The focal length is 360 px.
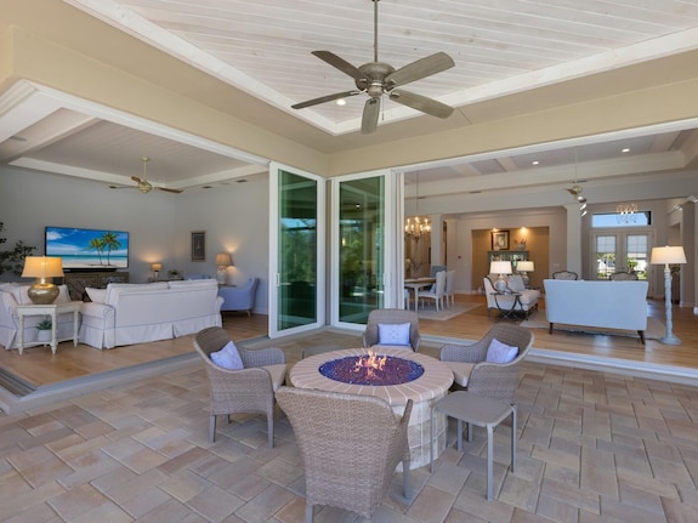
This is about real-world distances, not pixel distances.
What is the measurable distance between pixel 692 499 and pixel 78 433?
408 cm

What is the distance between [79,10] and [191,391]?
11.2 ft

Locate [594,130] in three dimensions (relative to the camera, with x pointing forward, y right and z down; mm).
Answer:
(4289, 2991, -1597)

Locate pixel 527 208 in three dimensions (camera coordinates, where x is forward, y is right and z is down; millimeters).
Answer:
(9647, 4863, -1454)

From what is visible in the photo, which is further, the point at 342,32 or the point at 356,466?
the point at 342,32

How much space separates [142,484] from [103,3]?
3.56 meters

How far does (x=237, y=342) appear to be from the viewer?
18.1ft

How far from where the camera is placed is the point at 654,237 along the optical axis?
10731 mm

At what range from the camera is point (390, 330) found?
393 centimetres

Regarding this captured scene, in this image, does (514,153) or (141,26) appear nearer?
(141,26)

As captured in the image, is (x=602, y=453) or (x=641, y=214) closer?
(x=602, y=453)

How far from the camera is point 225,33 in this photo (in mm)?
3437

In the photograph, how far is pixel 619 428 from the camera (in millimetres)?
2800

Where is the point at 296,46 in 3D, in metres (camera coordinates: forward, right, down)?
(3.63, -0.51, -2.14)

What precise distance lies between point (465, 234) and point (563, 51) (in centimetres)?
1004

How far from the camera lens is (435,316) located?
8.23m

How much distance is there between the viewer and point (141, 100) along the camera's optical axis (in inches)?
158

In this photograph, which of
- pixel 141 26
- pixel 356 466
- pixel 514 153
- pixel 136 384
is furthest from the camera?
pixel 514 153

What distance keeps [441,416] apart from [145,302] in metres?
4.60

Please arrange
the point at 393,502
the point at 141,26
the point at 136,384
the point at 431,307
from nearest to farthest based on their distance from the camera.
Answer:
the point at 393,502
the point at 141,26
the point at 136,384
the point at 431,307

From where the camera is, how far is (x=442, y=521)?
1.84 meters

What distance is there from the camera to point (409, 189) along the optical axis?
1056cm

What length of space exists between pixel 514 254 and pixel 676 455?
11512 mm
